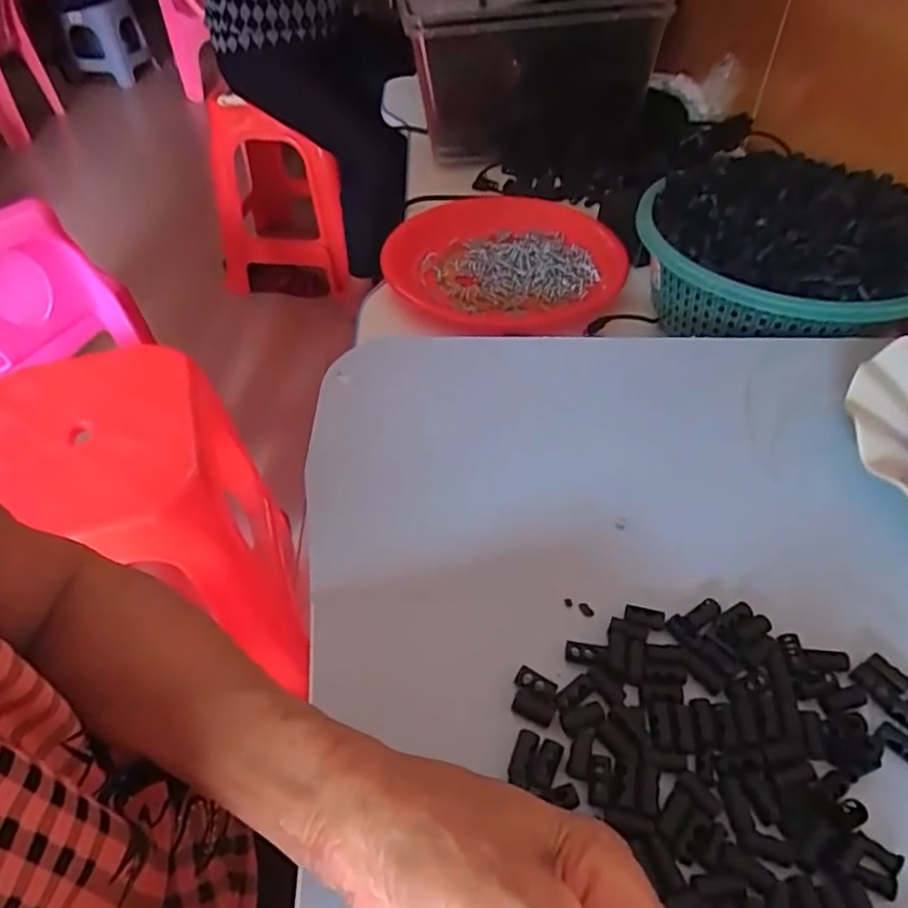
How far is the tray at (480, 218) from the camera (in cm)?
62.6
